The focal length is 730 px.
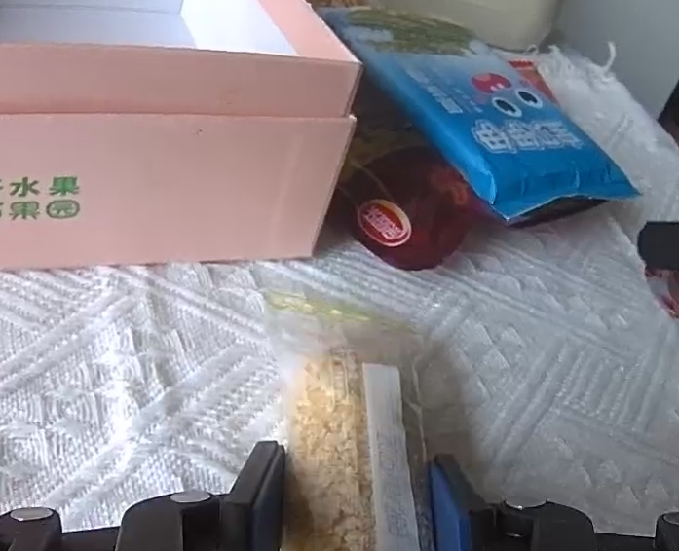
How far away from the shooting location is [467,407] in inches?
7.96

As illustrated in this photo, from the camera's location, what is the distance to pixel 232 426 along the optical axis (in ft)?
0.570

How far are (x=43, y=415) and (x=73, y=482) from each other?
19 millimetres

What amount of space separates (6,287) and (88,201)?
34 millimetres

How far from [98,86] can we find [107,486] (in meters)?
0.093

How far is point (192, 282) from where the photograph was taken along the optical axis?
208 mm

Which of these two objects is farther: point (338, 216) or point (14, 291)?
point (338, 216)

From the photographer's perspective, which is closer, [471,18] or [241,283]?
[241,283]

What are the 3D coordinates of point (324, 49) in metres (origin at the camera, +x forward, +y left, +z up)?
(0.207, 0.004, 0.066)

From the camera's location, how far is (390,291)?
23.2 centimetres

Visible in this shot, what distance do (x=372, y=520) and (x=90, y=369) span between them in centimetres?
8.4

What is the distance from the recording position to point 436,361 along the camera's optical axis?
213 millimetres

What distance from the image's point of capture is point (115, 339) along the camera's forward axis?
182mm

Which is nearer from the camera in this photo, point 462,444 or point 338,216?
point 462,444

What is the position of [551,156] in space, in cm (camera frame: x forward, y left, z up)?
(26.5, -8.0, 4.5)

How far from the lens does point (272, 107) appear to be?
0.188 m

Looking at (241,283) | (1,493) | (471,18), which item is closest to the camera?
(1,493)

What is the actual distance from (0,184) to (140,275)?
0.051 meters

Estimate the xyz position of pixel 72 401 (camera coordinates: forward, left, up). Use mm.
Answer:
(164, 64, -30)

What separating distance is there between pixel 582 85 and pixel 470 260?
0.264 meters

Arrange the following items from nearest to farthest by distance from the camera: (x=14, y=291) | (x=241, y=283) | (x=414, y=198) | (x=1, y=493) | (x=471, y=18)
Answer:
(x=1, y=493) < (x=14, y=291) < (x=241, y=283) < (x=414, y=198) < (x=471, y=18)

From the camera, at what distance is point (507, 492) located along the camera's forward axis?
182 millimetres

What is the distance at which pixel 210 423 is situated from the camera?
0.564ft
